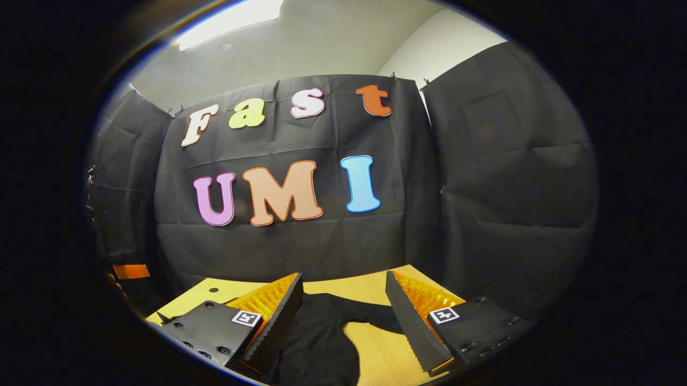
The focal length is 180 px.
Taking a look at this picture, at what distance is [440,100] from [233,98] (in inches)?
50.30

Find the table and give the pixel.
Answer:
[375,348]

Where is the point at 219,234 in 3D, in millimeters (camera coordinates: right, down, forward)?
(-599, 143, 736)

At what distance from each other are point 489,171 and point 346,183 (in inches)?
28.64

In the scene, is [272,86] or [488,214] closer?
[488,214]

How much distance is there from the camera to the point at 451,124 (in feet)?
2.527

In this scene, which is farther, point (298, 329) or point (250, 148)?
point (250, 148)

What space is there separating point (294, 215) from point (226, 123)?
0.718m

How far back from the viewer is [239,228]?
750 millimetres

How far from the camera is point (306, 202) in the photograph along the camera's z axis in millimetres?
785

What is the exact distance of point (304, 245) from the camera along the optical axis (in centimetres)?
78.9

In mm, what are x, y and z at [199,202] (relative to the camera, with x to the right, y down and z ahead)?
(-738, -39, 721)

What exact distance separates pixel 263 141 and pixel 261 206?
370 mm

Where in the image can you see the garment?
(317, 342)

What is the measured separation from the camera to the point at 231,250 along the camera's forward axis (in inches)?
29.30

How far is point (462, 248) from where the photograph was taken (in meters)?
0.824

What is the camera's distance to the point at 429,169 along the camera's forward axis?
0.887 metres

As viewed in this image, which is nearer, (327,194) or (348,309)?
(348,309)

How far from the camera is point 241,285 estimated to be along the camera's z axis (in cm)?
66.7
